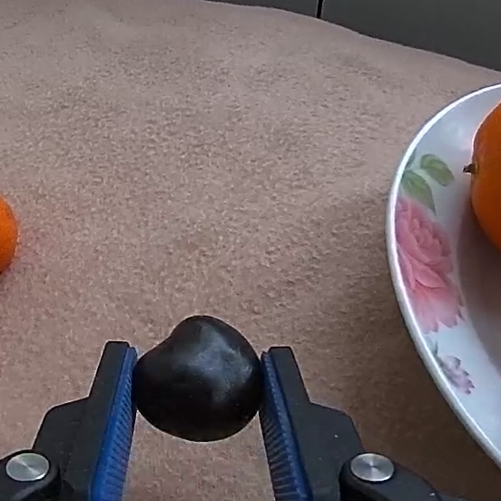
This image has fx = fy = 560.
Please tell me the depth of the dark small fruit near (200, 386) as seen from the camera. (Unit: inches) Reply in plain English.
The camera sees the dark small fruit near (200, 386) at a depth of 4 in.
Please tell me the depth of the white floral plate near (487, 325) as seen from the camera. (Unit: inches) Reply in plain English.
The camera sees the white floral plate near (487, 325) at a depth of 6 in.
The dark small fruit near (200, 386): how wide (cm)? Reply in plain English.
Side to side, the width of the dark small fruit near (200, 386) is about 3 cm.
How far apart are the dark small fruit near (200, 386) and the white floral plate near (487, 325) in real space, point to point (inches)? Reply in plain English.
The straight-line distance between the dark small fruit near (200, 386) and the white floral plate near (487, 325) is 4 in.
